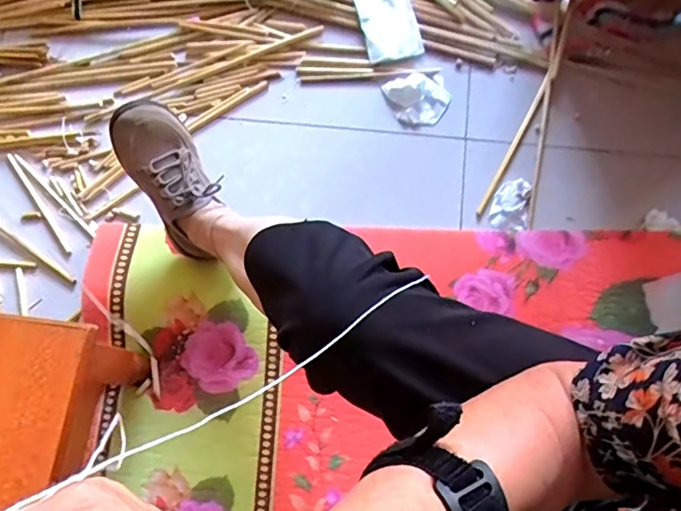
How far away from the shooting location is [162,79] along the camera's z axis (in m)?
0.87

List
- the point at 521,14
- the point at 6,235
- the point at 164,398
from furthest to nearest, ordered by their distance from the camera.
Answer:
1. the point at 521,14
2. the point at 6,235
3. the point at 164,398

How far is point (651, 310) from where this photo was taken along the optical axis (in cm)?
77.7

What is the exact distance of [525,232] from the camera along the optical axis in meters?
0.80

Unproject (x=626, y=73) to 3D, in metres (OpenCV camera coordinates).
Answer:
(0.516, -0.328, 0.969)

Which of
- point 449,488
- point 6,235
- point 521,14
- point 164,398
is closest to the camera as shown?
point 449,488

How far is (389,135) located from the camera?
0.86 meters

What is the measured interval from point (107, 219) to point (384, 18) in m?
0.54

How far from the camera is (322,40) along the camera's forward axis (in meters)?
0.90

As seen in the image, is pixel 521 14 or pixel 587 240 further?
pixel 521 14

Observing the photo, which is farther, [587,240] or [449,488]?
[587,240]

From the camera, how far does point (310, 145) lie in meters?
0.87

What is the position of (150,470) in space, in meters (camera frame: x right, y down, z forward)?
(-0.253, 0.287, 0.716)

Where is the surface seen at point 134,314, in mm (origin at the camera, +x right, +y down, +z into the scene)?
(-285, 81, 743)

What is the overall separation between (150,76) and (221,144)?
6.68 inches

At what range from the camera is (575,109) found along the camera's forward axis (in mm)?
948

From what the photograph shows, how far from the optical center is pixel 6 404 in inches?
20.42

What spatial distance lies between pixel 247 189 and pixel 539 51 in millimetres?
561

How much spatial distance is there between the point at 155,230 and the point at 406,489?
65.8cm

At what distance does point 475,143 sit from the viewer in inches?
34.52

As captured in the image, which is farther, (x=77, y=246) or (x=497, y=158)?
(x=497, y=158)

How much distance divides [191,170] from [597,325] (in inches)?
23.38

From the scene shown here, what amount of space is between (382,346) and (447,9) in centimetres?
80.8
